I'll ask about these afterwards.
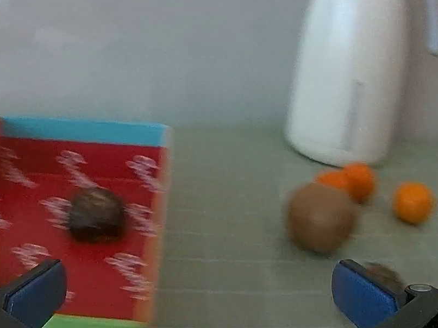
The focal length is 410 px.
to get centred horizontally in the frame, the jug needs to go left.
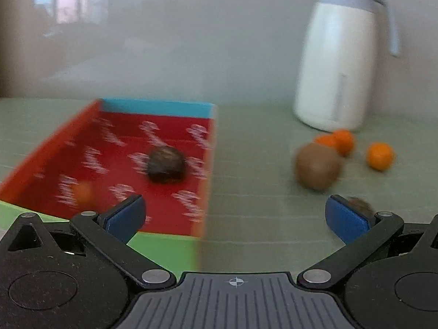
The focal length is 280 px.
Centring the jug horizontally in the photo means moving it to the left.
